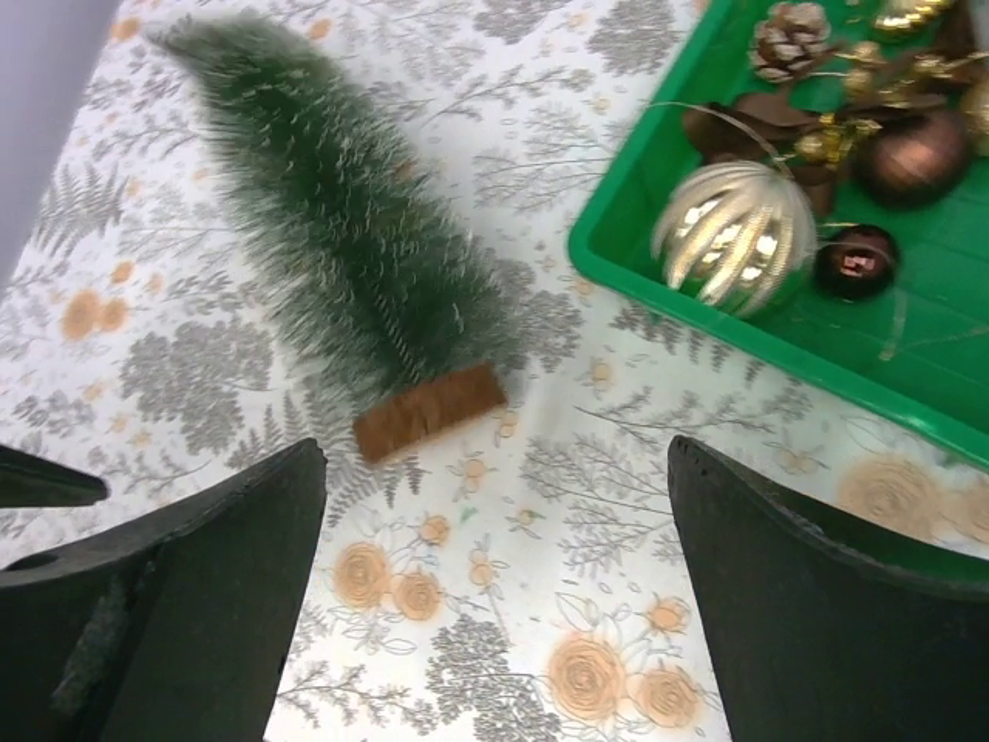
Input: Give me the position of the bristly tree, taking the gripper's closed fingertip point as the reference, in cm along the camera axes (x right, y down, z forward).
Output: -5.1, -7.0, 21.6
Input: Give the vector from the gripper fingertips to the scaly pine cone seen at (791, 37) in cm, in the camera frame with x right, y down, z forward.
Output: 15.5, -19.7, 16.5
